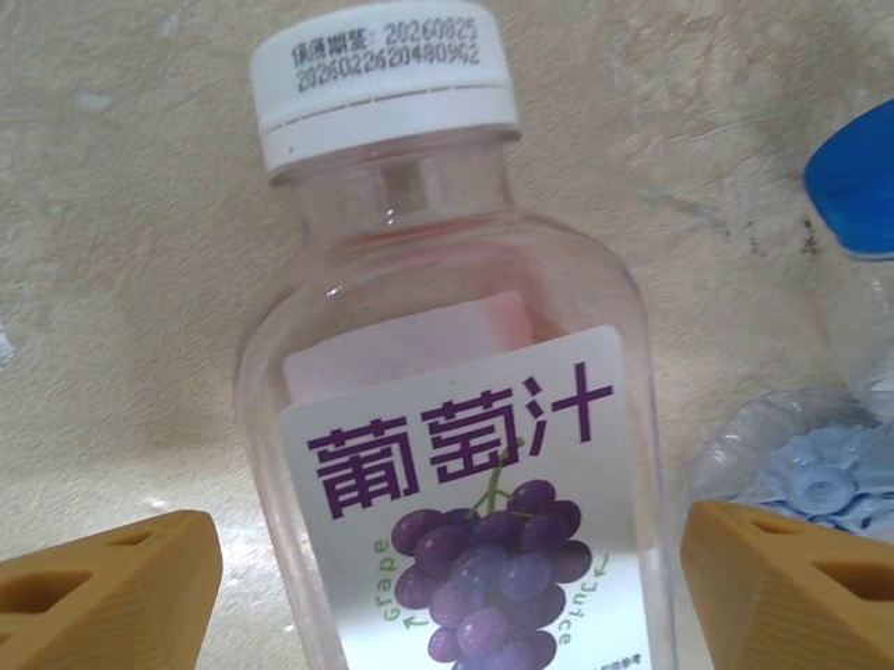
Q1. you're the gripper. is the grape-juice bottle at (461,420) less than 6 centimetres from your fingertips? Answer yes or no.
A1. Yes.

